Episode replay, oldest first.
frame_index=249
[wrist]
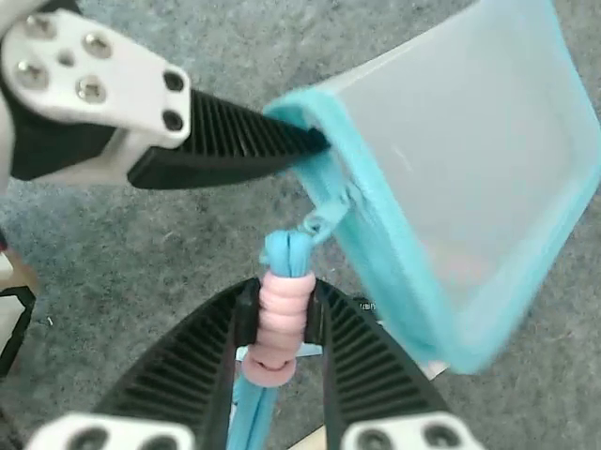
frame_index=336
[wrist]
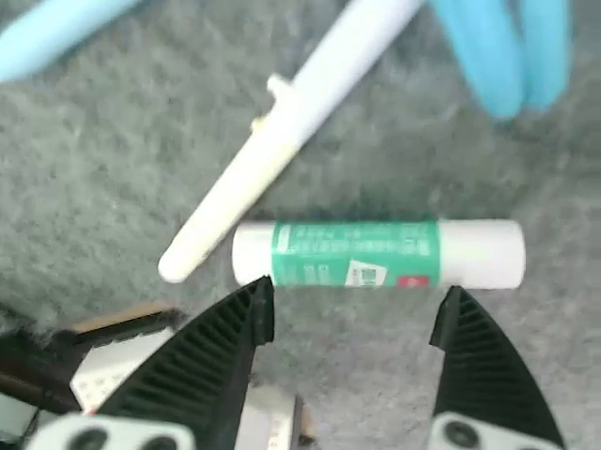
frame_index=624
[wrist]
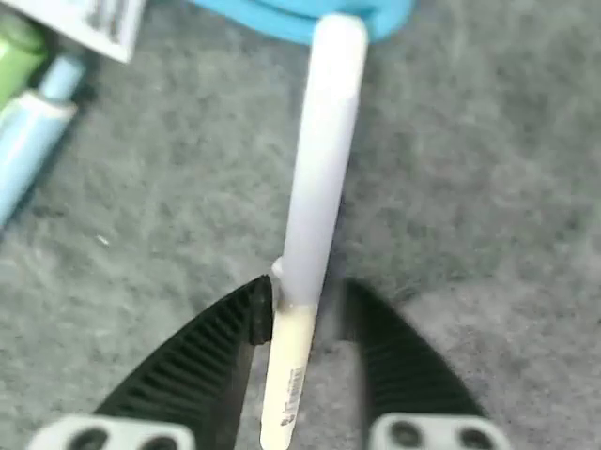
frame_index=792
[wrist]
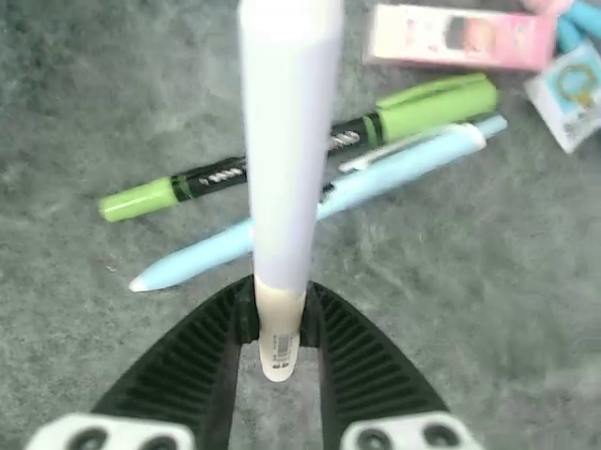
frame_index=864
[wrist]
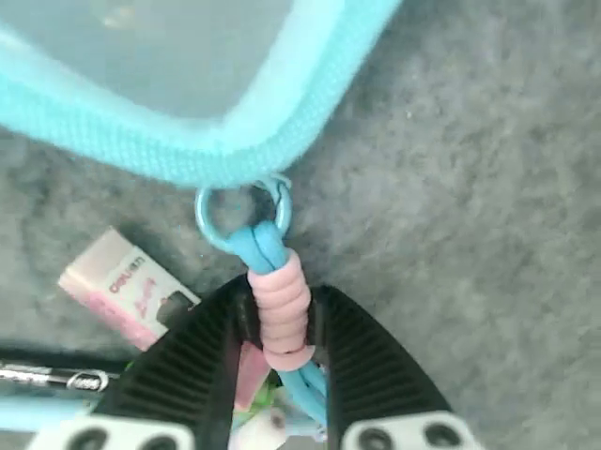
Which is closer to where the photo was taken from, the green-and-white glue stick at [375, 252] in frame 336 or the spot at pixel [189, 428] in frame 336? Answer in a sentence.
The spot at pixel [189, 428] in frame 336 is in front.
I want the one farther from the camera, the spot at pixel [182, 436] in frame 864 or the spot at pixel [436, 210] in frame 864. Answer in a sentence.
The spot at pixel [436, 210] in frame 864 is the farther one.
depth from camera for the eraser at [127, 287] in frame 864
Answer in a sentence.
I'd estimate 4.9 inches.
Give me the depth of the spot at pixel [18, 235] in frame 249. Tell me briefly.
About 9.5 inches from the camera.
